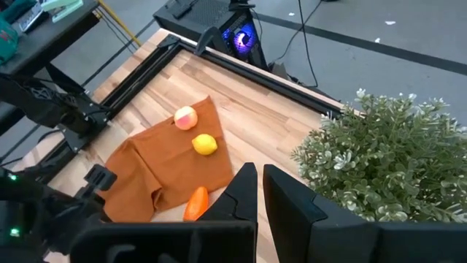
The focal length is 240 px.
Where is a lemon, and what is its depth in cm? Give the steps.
Location: (205, 145)
Opposite edges: (194, 149), (215, 139)
Size in pixels = √((215 - 194)² + (149 - 139)²) = 23 px
Real size ≈ 4.7 cm
Distance = focal length · real size / size in pixels = 240 · 4.7 / 23 = 49.0 cm
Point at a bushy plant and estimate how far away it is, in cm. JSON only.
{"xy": [381, 161], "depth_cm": 20.7}
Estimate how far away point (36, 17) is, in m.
0.822
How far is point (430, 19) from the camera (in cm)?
145.1
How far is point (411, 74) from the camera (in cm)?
132.2
